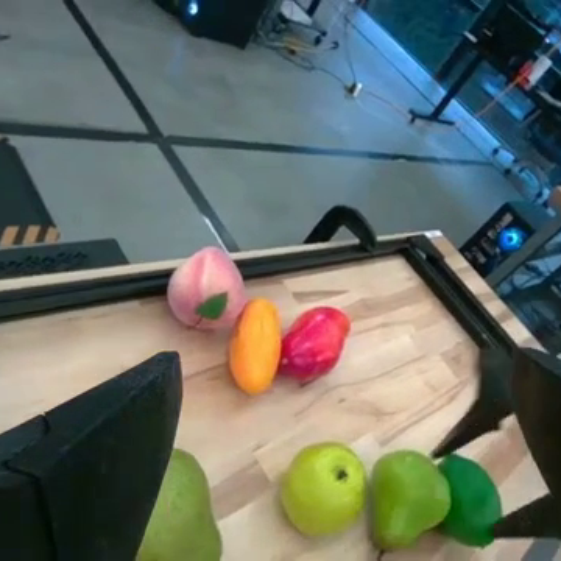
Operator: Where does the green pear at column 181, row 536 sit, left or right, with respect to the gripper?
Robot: Hmm, left.
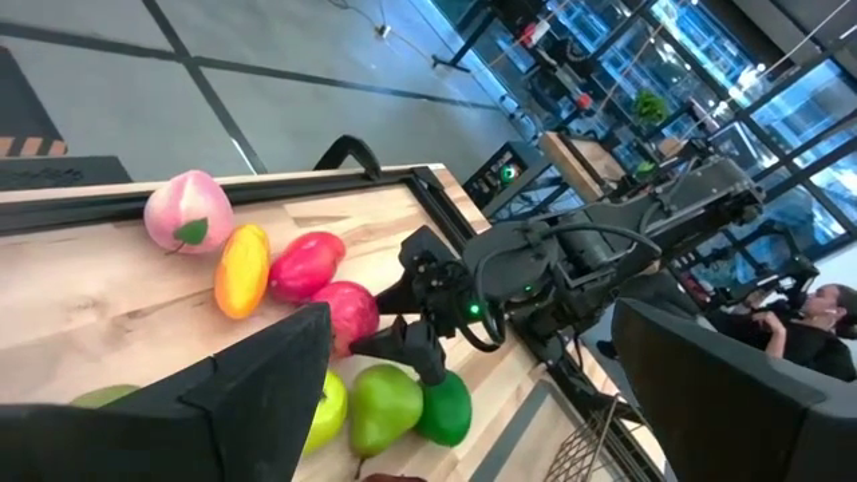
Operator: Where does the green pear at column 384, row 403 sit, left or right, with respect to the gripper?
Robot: Hmm, left.
